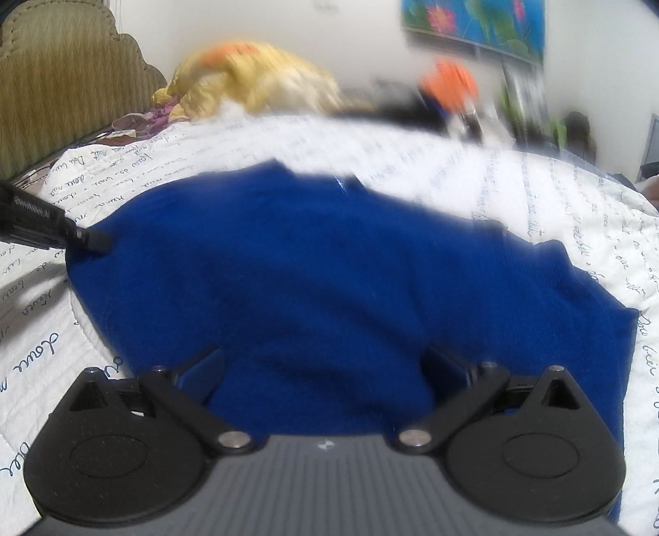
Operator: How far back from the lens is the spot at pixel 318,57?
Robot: Looks like 69.4 in.
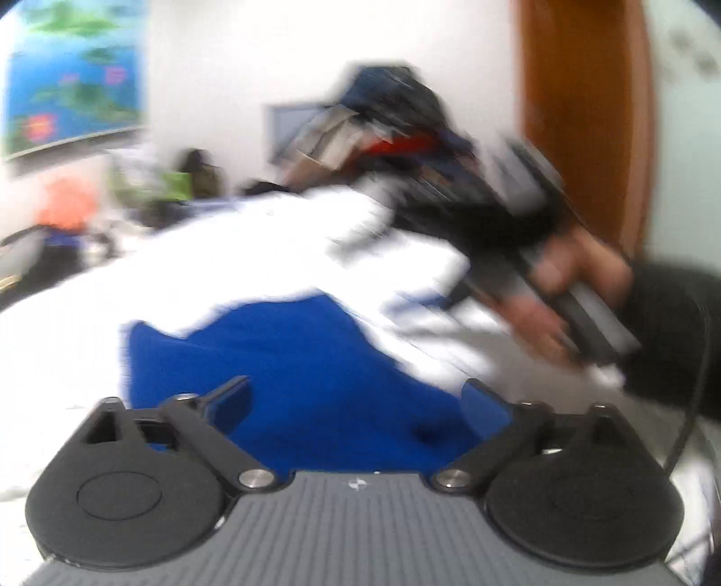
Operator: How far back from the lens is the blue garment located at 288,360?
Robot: Looks like 10.4 in.
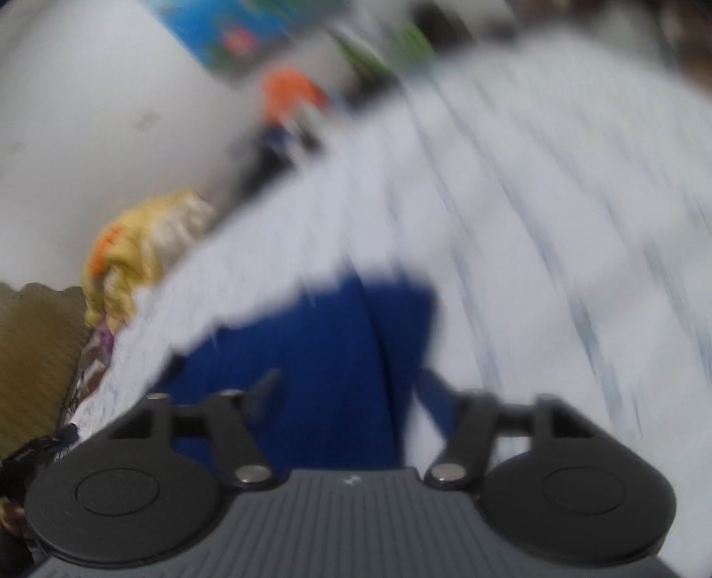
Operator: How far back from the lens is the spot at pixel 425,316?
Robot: Looks like 9.8 in.
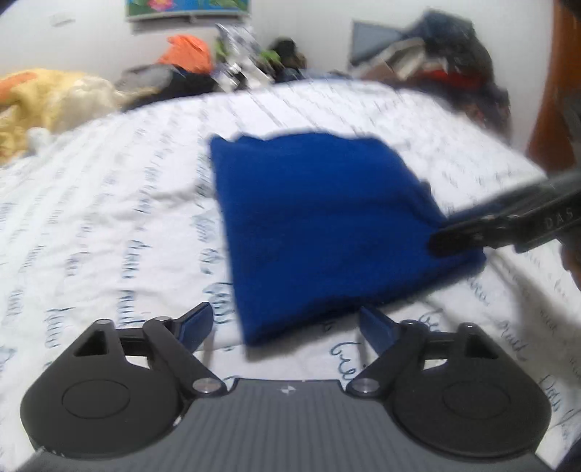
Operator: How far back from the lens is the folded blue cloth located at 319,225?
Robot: Looks like 7.8 in.
